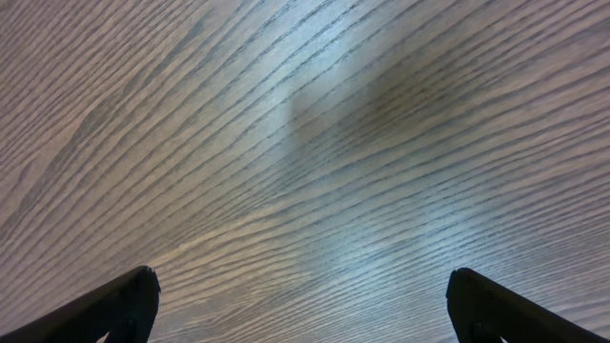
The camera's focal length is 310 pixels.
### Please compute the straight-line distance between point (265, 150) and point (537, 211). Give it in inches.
6.9

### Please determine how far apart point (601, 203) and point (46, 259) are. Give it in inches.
17.1

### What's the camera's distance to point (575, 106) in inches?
6.6

